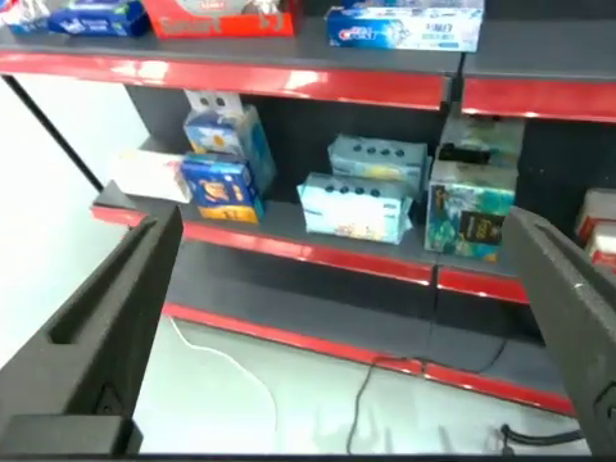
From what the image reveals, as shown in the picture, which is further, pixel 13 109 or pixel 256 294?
pixel 13 109

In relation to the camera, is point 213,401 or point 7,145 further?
point 7,145

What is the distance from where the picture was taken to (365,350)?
1092mm

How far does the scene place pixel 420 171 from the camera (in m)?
0.846

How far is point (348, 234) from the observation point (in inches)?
33.58

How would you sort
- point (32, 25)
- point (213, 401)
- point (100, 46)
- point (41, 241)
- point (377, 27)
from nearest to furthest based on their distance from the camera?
1. point (377, 27)
2. point (100, 46)
3. point (32, 25)
4. point (213, 401)
5. point (41, 241)

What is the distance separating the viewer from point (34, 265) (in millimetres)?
1679

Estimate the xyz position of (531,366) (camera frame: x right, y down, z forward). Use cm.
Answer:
(54.7, 33.1, 100.2)

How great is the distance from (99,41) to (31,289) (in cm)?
125.4

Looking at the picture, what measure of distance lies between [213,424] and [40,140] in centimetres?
187.0

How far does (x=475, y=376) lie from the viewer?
1013 millimetres

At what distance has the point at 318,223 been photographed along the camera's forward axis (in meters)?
0.858

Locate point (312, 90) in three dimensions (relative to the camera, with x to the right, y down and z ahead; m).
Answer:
(0.007, -0.190, 0.571)

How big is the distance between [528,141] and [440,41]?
1.307 ft

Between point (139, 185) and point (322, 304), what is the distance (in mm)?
580

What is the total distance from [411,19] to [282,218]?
1.661ft

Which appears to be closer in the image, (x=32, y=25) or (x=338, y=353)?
(x=32, y=25)

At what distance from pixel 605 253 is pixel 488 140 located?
27.5 cm

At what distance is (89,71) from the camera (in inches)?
27.34

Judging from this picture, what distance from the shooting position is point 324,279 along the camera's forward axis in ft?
4.096

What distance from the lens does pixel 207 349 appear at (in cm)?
127.6

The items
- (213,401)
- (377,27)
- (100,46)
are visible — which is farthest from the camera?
(213,401)

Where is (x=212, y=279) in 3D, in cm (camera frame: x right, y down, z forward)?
(-29.7, 15.2, 131.2)
